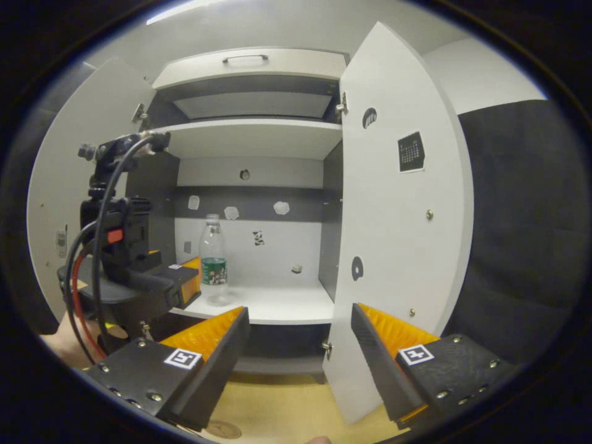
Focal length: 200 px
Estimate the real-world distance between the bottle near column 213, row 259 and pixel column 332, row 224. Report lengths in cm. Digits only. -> 30.6
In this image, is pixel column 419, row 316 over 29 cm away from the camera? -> Nope
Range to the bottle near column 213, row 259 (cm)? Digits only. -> 40.0
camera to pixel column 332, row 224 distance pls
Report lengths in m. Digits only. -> 0.504
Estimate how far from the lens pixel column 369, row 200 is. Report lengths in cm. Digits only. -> 25.7
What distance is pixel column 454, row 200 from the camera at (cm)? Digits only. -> 10.9
